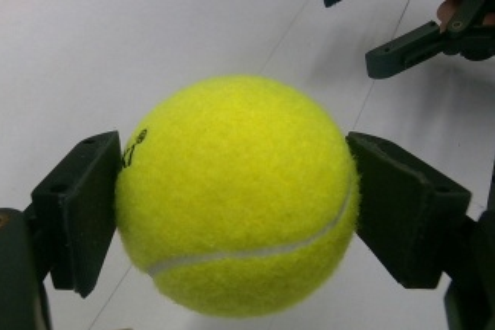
Question: Estimate the camera's range to the tennis ball. Use a full sentence.
Answer: The range from the camera to the tennis ball is 8.0 cm.

Question: Planning a pinch grasp: is the tennis ball narrower than the 2.9 cm finger gap?
Answer: no

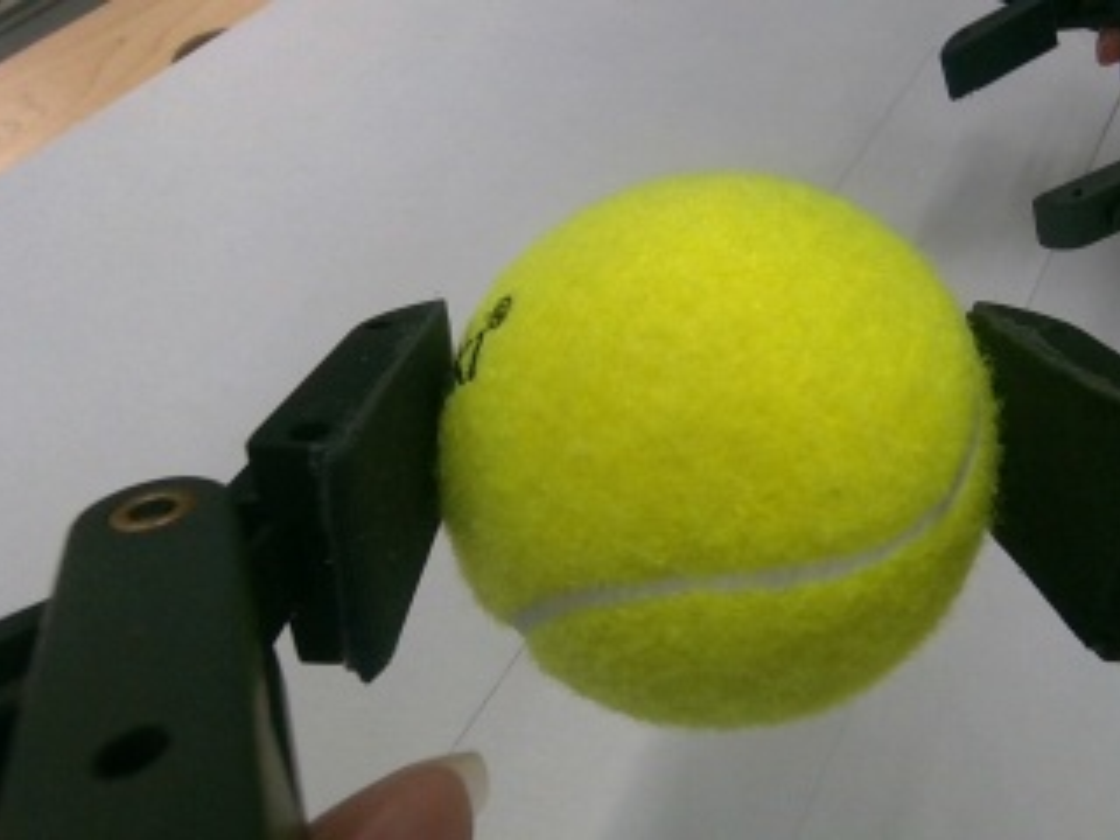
Question: Estimate the camera's range to the tennis ball. Use a full sentence.
Answer: The range from the camera to the tennis ball is 8.0 cm.

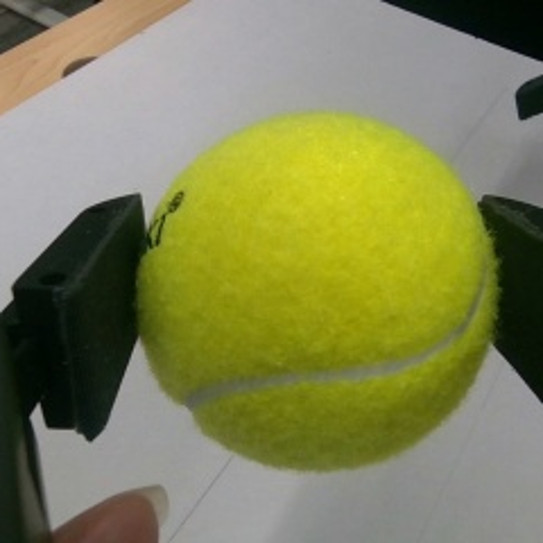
Question: Estimate the camera's range to the tennis ball. Use a full sentence.
Answer: The range from the camera to the tennis ball is 7.9 cm.

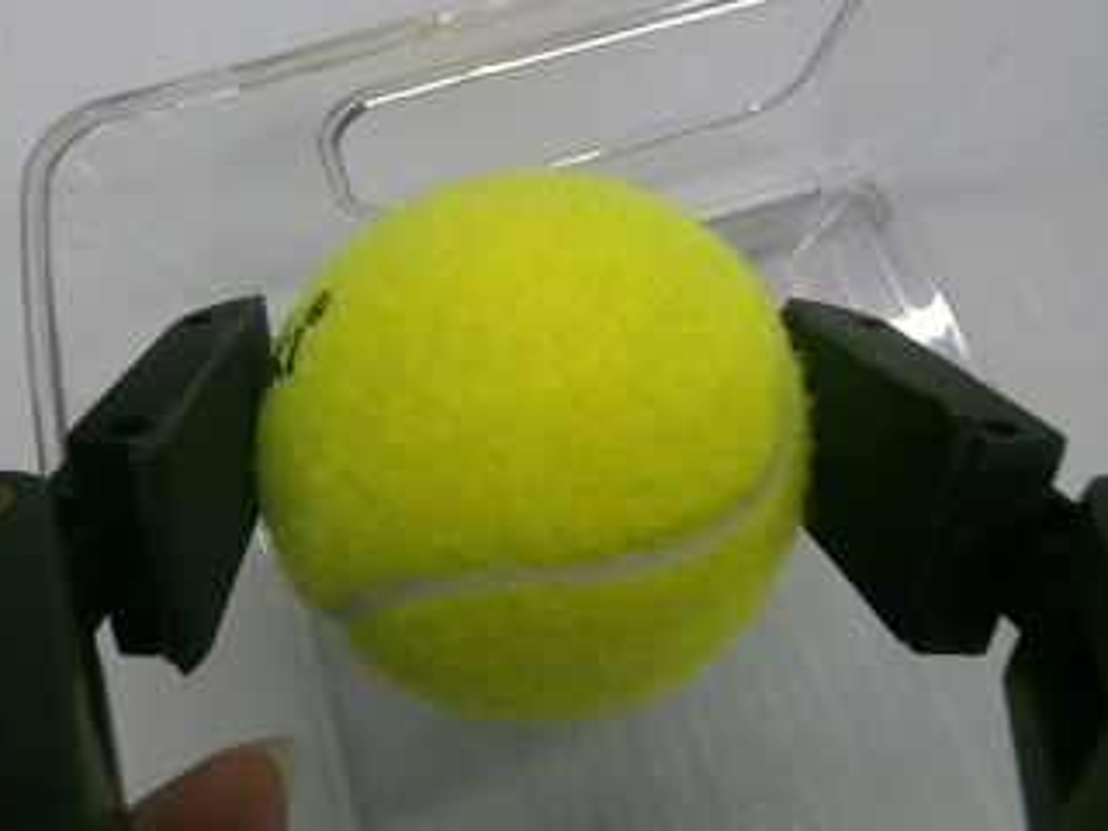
Question: Estimate the camera's range to the tennis ball. Use a full sentence.
Answer: The range from the camera to the tennis ball is 7.8 cm.

